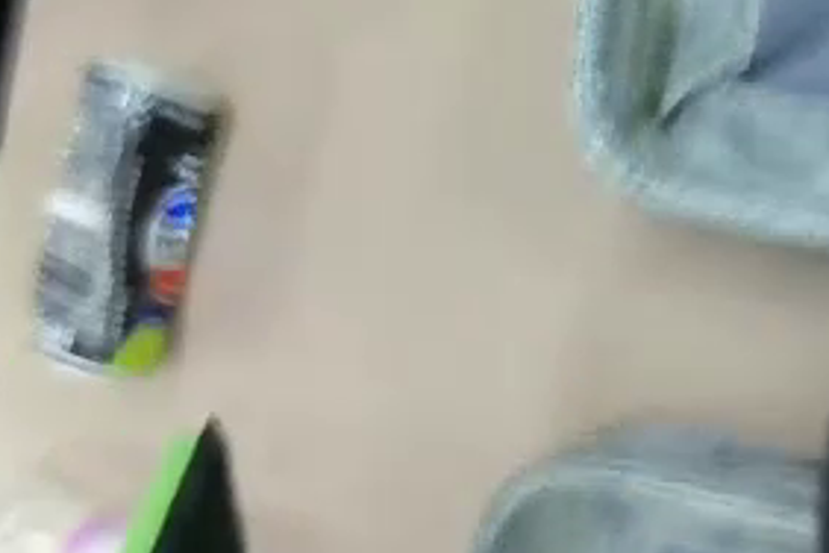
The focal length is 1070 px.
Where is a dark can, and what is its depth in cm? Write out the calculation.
Location: (124, 198)
Opposite edges: (92, 369), (153, 75)
Span in the image = sqrt((153 - 92)^2 + (369 - 75)^2) = 300 px
Real span ≈ 10.6 cm
Depth = focal length * real span / span in the image = 1070 * 10.6 / 300 = 37.8 cm
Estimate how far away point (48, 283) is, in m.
0.365
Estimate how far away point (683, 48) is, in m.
0.309
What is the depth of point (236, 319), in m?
0.387
